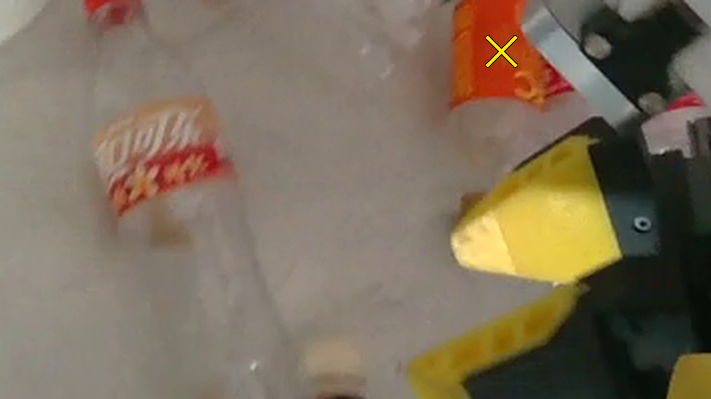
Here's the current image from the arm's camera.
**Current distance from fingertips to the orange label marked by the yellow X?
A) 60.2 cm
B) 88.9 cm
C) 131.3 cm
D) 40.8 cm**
D)

